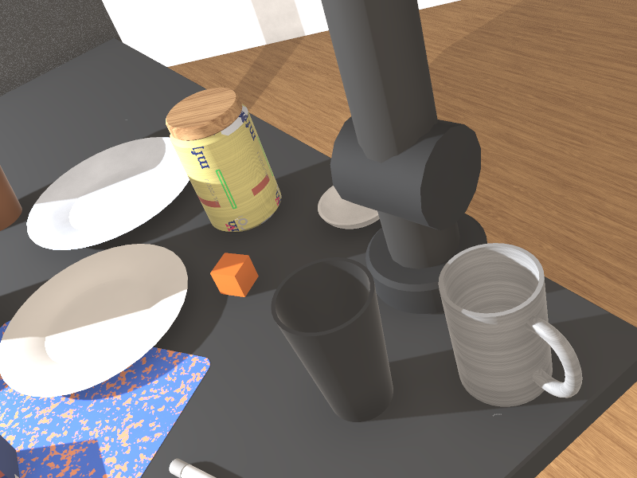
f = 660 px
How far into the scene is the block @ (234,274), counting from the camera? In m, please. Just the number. 0.617
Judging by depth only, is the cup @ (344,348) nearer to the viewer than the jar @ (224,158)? Yep
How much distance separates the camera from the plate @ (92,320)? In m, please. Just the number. 0.663
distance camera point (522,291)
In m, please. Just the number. 0.469
